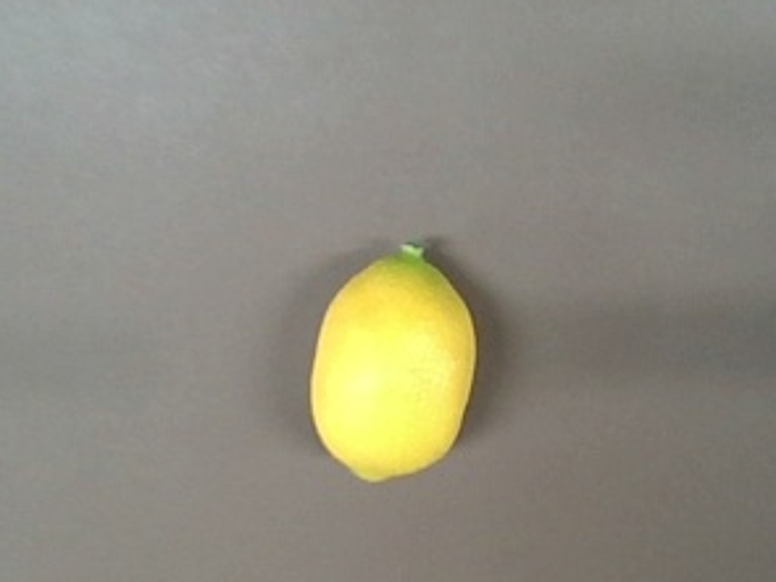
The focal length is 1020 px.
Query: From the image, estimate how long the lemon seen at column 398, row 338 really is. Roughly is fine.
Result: 92 mm
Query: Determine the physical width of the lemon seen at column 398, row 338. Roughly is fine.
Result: 59 mm
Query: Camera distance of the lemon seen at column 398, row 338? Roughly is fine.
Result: 378 mm
